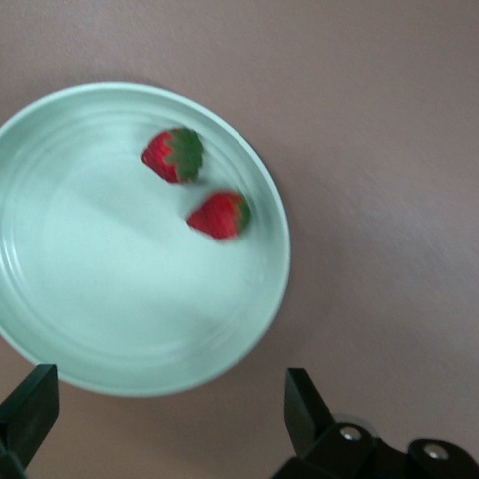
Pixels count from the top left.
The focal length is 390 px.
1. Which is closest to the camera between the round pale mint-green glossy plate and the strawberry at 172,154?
Should be the strawberry.
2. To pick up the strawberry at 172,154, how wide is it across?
It measures about 2.9 cm.
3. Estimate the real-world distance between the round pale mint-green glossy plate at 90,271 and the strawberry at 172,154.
roughly 10.1 cm
